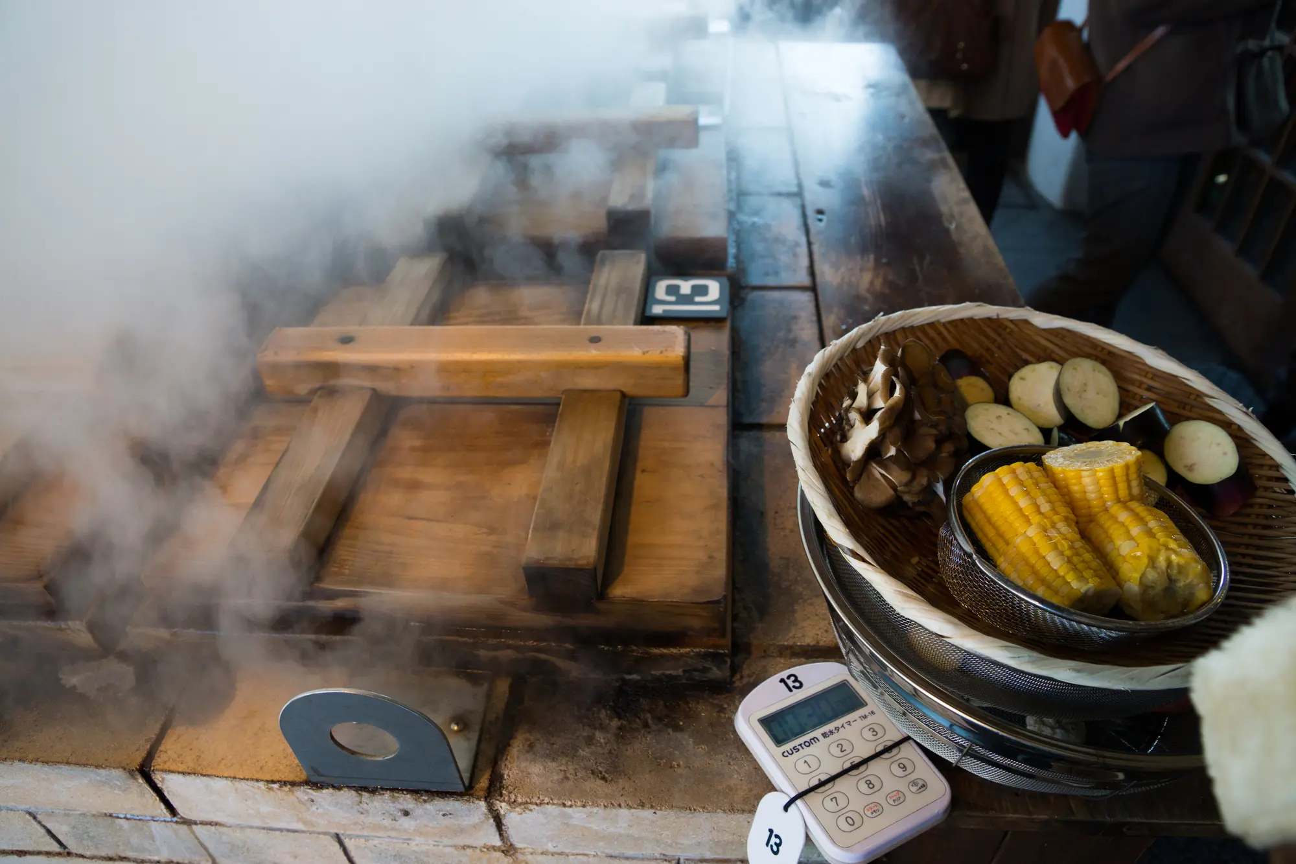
Q1. The metal plate with hole @ (390, 735) from the corn cob half @ (1037, 538), distance? Tell me briefly.
A1. About 13.1 inches, straight-line.

Q2. The surface at (214, 444) from the maitake mushroom @ (902, 428), distance? Tell me briefly.
A2. About 16.9 inches, straight-line.

Q3. The surface at (112, 262) from the surface at (558, 590), distance? Tell me briefly.
A3. About 15.6 inches, straight-line.

Q4. Which of these two is further from the camera: the corn cob half @ (1037, 538), the surface at (112, 262)? Tell me briefly.
A4. I'd go with the surface at (112, 262).

Q5. Report the depth value at the metal plate with hole @ (390, 735). Tell me briefly.
A5. Approximately 17.7 inches.

